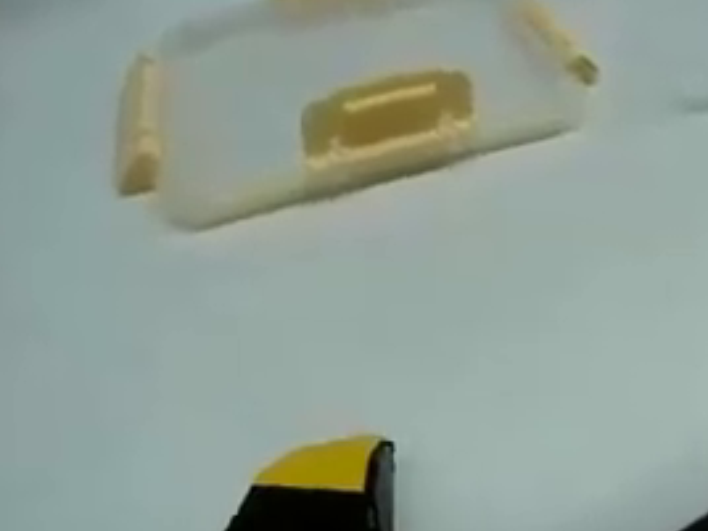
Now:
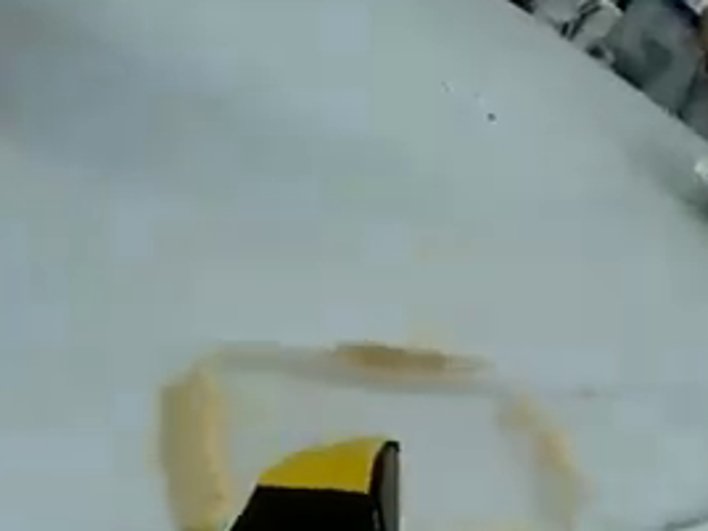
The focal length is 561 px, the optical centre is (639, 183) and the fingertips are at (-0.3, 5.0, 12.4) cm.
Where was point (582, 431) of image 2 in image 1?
[599, 17]
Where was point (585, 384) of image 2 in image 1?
out of view
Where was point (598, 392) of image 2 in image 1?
out of view
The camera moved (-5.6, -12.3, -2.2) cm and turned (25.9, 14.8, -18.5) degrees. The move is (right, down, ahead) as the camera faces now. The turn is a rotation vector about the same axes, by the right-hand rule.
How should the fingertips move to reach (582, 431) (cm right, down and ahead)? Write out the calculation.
In image 1: (599, 17)
Lens distortion: too large to triangulate
Depth ≈ 32.0 cm
Right of the camera ≈ -3.5 cm
Down from the camera ≈ 15.3 cm
Offset = (right, down, depth) - fingertips = (-3.5, 15.3, 32.0) - (-0.3, 5.0, 12.4) = (-3.2, 10.3, 19.6) cm
Is that point where the fingertips would close? no
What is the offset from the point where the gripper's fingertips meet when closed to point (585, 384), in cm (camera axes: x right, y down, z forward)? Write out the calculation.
In image 1: out of view, so can't triangulate
Depth ≈ 36.1 cm
Right of the camera ≈ -3.6 cm
Down from the camera ≈ 13.6 cm
Offset = (right, down, depth) - fingertips = (-3.6, 13.6, 36.1) - (-0.3, 5.0, 12.4) = (-3.3, 8.6, 23.7) cm
Is that point where the fingertips would close? no
